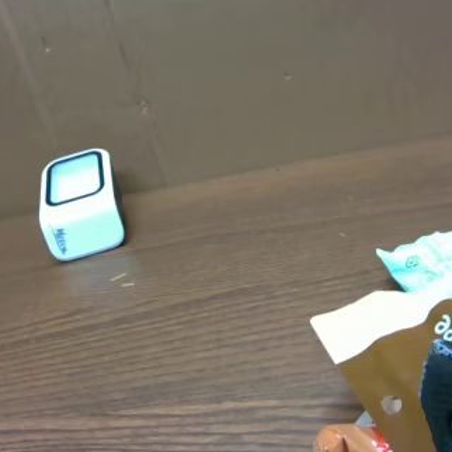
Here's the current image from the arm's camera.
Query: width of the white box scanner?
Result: About 9.3 cm.
